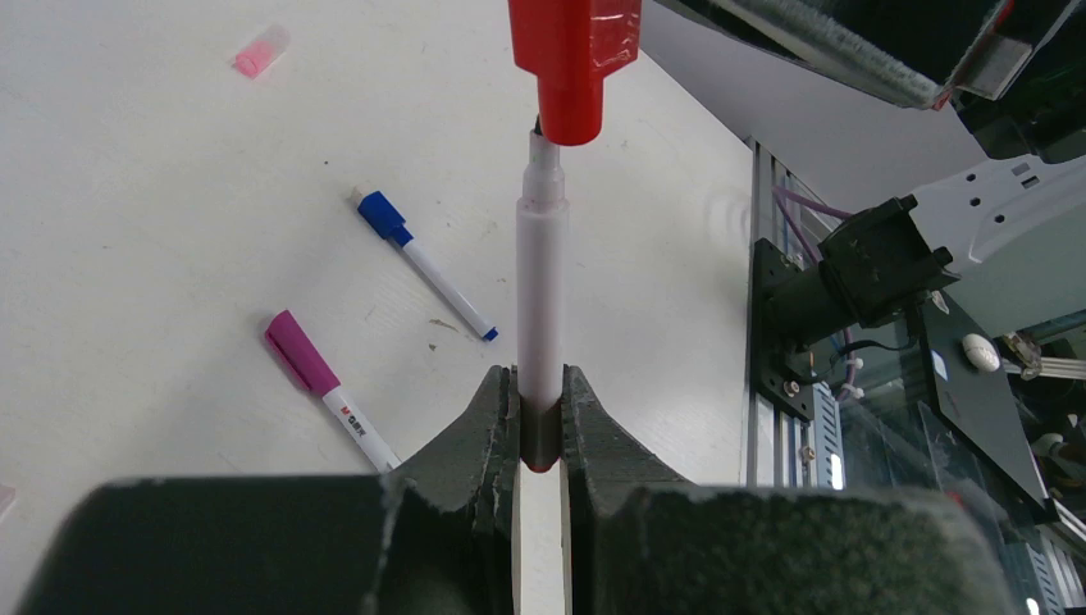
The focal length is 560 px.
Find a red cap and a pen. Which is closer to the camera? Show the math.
Red cap: at (575, 35), depth ~ 7.0 cm
Pen: at (378, 212), depth ~ 30.2 cm
Comparison: 7.0 < 30.2
Answer: red cap
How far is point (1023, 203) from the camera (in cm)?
36.6
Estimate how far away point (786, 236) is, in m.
0.631
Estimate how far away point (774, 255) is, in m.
0.566
